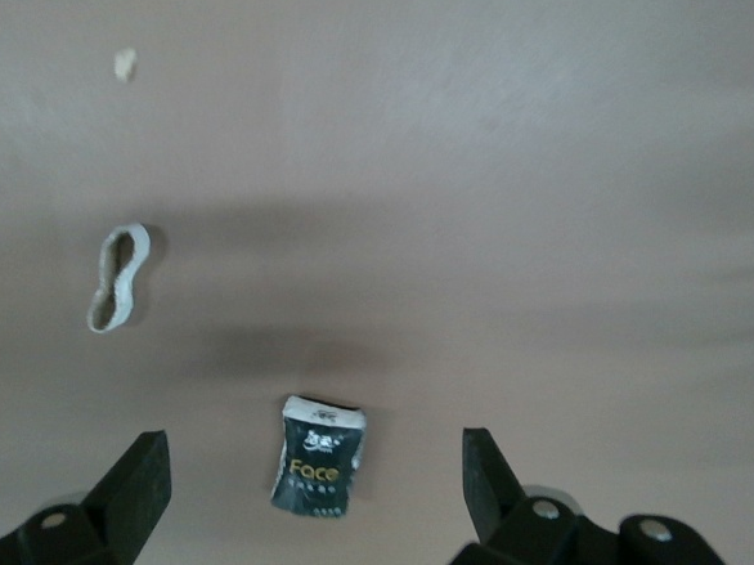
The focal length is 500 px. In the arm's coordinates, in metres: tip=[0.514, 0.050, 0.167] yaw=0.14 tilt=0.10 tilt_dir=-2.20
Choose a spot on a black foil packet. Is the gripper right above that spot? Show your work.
Black foil packet: at (318, 456)
Where the gripper would land: (348, 301)
Offset right in the image ≈ -0.020 m
Offset up in the image ≈ -0.098 m
Image right, in the arm's axes = (cos(yaw), sin(yaw)) = (cos(0.14), sin(0.14)) = (0.990, 0.140)
Image up, in the arm's axes = (-sin(yaw), cos(yaw)) = (-0.140, 0.990)
Move = offset right × image right + offset up × image up = -0.020 × (0.990, 0.140) + (-0.098) × (-0.140, 0.990) = (-0.006, -0.100) m
Goal = tip + move = (0.514, 0.050) + (-0.006, -0.100) = (0.508, -0.050) m
Distance to move = √((-0.006)² + (-0.100)²) = 0.100 m
Lined up (within 0.02 m)? 0.100 ≥ 0.02, so no
